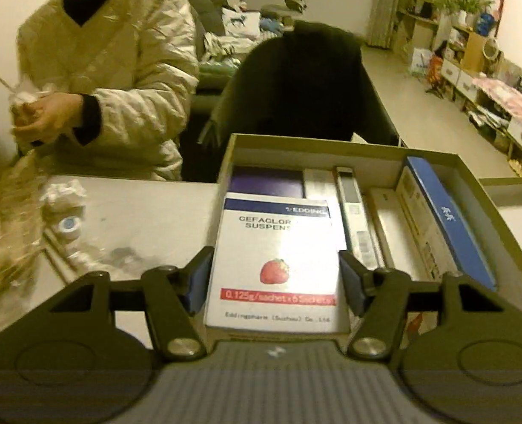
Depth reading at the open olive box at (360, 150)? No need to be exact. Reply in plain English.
282 millimetres or so.
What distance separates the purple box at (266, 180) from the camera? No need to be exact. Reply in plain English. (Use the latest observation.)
Depth: 281 millimetres.
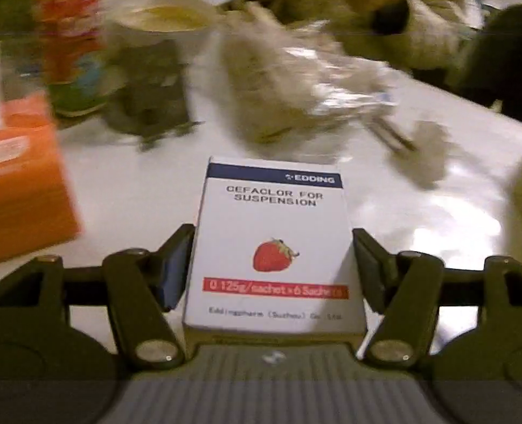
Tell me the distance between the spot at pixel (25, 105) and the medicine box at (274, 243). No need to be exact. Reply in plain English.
About 187 millimetres.
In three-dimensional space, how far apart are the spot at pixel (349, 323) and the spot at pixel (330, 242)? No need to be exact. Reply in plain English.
30 millimetres or so.
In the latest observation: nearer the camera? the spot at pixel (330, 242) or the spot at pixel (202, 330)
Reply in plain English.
The closer one is the spot at pixel (202, 330).
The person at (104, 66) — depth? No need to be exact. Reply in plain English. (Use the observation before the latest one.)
It's roughly 503 millimetres from the lens.
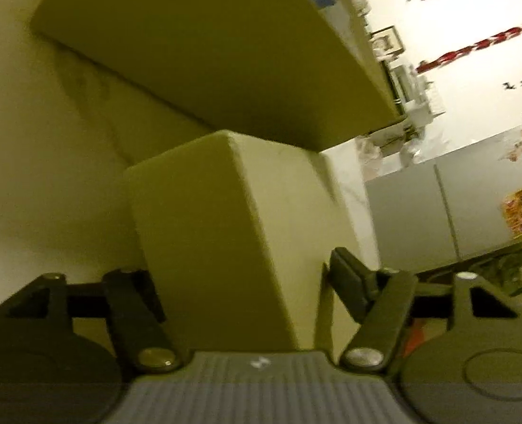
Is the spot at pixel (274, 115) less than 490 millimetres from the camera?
Yep.
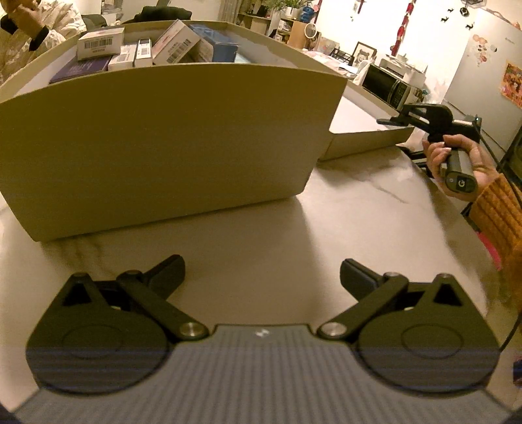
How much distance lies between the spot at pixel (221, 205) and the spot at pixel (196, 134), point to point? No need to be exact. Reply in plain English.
It comes to 70 millimetres.
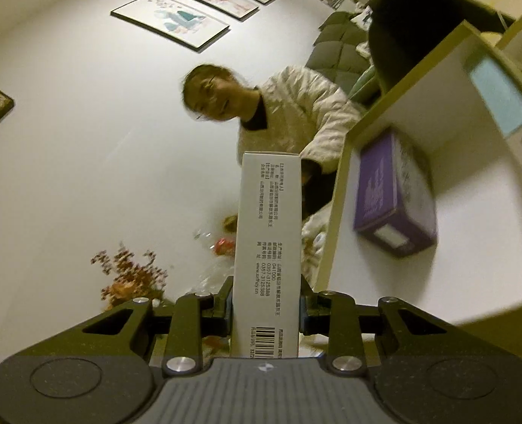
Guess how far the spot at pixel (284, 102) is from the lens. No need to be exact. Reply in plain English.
I'd say 820 millimetres.
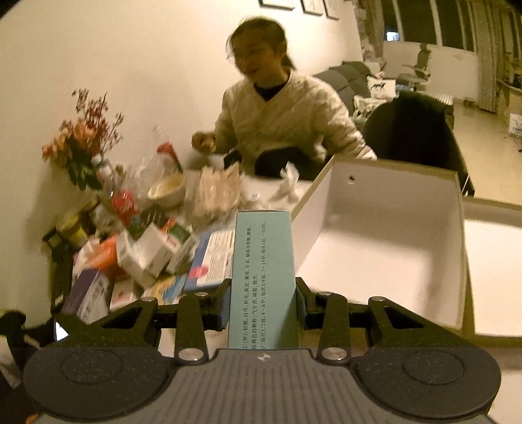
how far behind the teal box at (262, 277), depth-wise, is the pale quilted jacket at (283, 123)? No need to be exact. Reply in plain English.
Approximately 654 millimetres.
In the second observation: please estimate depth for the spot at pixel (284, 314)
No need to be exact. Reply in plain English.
115 millimetres or so.
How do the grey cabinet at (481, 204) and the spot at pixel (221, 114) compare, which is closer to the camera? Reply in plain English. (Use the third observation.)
The spot at pixel (221, 114), I think.
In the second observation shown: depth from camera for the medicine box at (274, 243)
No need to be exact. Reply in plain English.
Estimated at 131 millimetres.
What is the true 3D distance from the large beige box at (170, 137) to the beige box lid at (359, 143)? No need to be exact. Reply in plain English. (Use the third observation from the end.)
Around 252 millimetres.
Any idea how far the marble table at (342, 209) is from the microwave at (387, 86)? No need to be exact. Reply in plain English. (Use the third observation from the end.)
Around 1864 millimetres, point to point.
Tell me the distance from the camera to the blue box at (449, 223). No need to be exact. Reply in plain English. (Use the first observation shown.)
The camera is 219 millimetres from the blue box at (449, 223).
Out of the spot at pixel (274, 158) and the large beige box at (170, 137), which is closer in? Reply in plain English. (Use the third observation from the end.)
The large beige box at (170, 137) is closest.
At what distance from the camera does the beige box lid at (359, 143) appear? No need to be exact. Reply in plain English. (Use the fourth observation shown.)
About 297 millimetres.
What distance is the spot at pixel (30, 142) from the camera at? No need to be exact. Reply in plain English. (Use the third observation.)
The camera is 128 millimetres from the spot at pixel (30, 142).
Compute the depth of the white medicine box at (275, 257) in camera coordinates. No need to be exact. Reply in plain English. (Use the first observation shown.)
Around 133 millimetres.
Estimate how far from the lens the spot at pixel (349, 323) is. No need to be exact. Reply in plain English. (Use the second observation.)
It's about 114 millimetres away.
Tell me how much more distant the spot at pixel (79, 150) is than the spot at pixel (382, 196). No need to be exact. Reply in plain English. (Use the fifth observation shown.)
603 millimetres more distance.
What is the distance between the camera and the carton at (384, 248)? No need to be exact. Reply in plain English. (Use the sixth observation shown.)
It's roughly 391 millimetres from the lens.
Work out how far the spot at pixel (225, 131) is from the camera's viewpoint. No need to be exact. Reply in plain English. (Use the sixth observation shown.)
About 903 millimetres.
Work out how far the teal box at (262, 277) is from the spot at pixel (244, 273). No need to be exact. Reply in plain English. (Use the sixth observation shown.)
About 9 millimetres.
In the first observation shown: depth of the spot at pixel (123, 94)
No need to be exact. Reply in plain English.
Maybe 451 millimetres.
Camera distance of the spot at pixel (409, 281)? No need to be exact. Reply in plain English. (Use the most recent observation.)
Around 330 millimetres.
